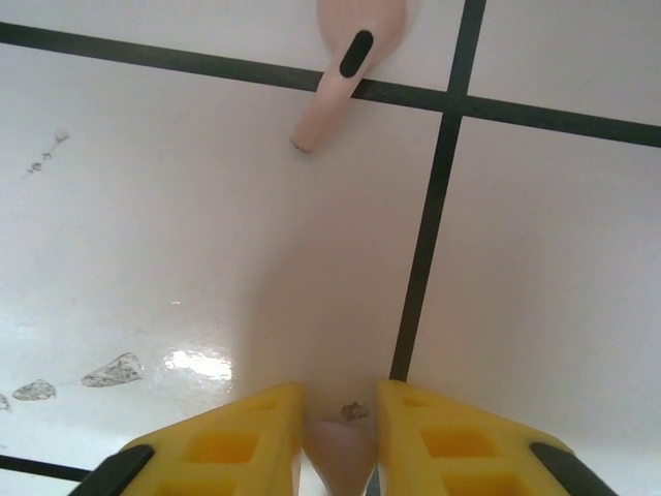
**Question:** Kindly provide the distance between the tiled table near x=155, y=258 and pixel x=350, y=451. Give it in cm.
**Answer:** 6.1 centimetres

**Question:** I need to know if the tiled table near x=155, y=258 is closer than 20 centimetres to the camera. Write 1 for yes and 0 for no.
**Answer:** 1

**Question:** Where along the depth axis is pixel x=275, y=214, counting from the camera (cm)?
**Answer:** 8.6 centimetres

